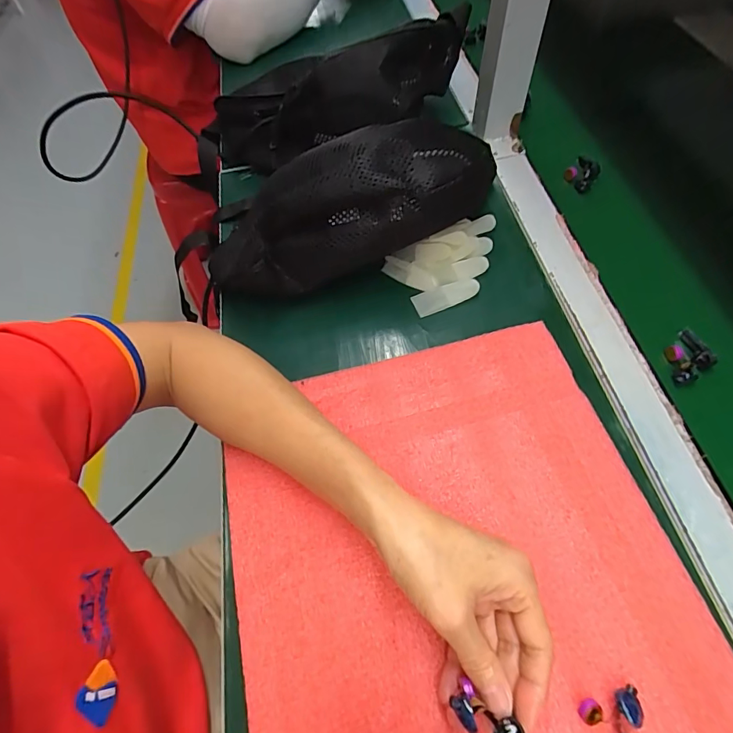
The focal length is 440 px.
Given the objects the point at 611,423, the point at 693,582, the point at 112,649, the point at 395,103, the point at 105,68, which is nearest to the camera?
the point at 112,649

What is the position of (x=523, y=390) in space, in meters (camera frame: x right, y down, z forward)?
(0.118, 0.018, 0.329)

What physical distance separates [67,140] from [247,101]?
0.245 m

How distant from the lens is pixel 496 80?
0.433m

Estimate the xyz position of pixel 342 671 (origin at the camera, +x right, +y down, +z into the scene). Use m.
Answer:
(-0.013, 0.174, 0.251)

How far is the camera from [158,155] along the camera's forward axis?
3.154 feet

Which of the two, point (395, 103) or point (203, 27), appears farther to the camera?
point (203, 27)

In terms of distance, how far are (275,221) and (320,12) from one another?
1.768 ft

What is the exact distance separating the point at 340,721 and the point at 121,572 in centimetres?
15.0

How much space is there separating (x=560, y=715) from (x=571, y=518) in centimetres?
10.4

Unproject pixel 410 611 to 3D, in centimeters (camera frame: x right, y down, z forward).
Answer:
(2.6, 14.7, 26.4)

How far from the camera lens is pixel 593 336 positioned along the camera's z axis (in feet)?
1.172

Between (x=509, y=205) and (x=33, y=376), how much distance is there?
0.411 meters

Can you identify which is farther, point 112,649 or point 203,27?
point 203,27

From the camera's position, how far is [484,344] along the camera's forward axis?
35.3 centimetres

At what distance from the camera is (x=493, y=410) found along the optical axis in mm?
324

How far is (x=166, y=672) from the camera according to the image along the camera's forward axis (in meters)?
0.269

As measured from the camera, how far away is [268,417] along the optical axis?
0.929ft

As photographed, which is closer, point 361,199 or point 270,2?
point 361,199

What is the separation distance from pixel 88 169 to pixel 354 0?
479 millimetres

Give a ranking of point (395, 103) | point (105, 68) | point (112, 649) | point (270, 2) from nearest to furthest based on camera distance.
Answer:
point (112, 649)
point (395, 103)
point (270, 2)
point (105, 68)

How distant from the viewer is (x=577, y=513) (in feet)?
0.929

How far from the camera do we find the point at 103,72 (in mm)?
879
